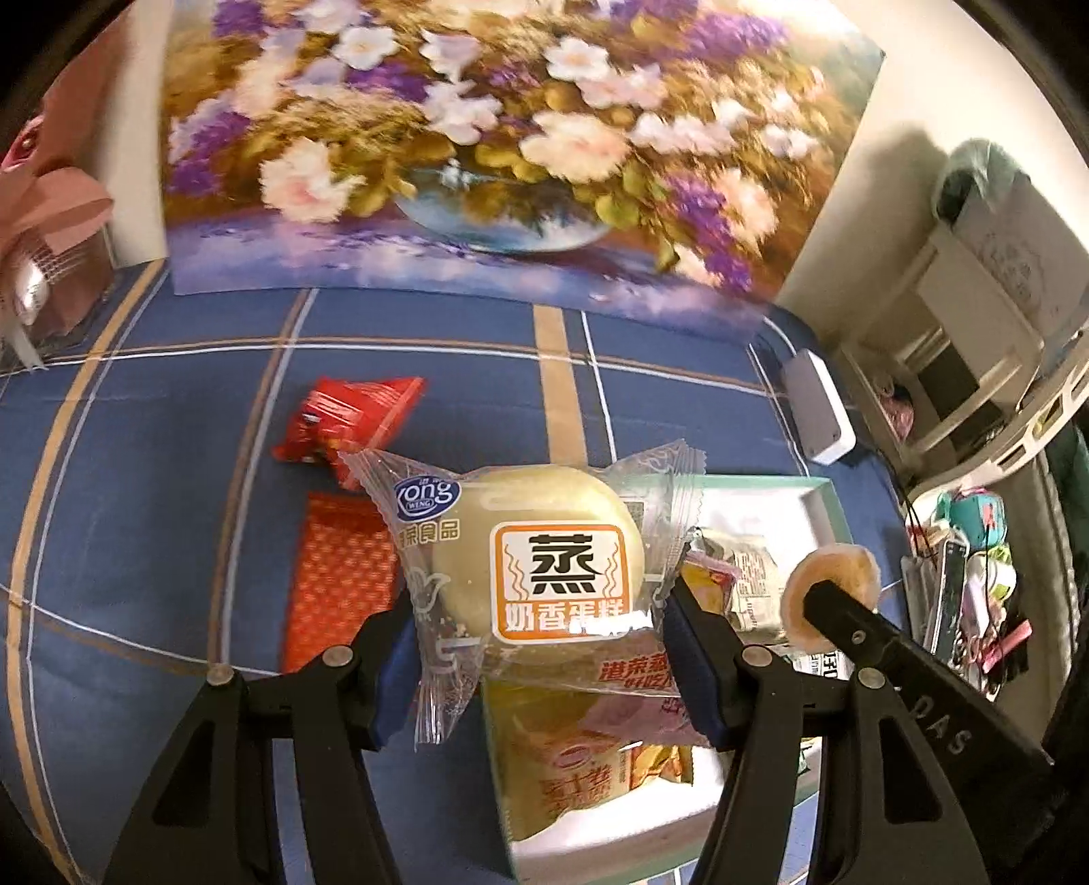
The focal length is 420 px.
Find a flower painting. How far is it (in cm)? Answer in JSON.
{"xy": [663, 148], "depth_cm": 23.8}
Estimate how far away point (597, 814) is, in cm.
16.3
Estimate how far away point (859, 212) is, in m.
0.33
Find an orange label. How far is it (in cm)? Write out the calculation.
Location: (557, 576)
Edge pixels: (491, 583), (628, 581)
Size in the image = sqrt((628 - 491)**2 + (583 - 581)**2) = 137 px
Real size ~ 3.2 cm
Depth = focal length * real size / size in the image = 420 * 3.2 / 137 = 9.8 cm
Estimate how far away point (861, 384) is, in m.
0.47
